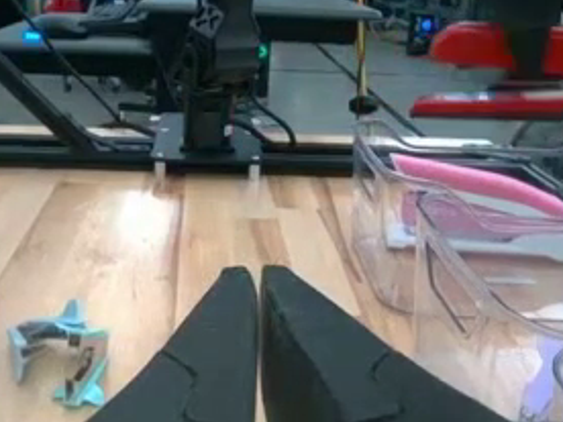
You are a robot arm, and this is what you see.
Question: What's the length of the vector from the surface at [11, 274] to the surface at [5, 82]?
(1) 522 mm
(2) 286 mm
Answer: 2

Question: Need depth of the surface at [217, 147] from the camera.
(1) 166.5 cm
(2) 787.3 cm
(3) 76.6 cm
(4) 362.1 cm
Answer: 3

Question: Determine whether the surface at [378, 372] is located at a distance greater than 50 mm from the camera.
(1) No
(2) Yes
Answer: 2

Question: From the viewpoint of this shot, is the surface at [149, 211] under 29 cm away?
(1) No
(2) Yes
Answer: 1

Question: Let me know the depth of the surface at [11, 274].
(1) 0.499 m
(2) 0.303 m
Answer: 1

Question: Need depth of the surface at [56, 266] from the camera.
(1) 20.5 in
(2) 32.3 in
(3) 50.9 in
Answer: 1

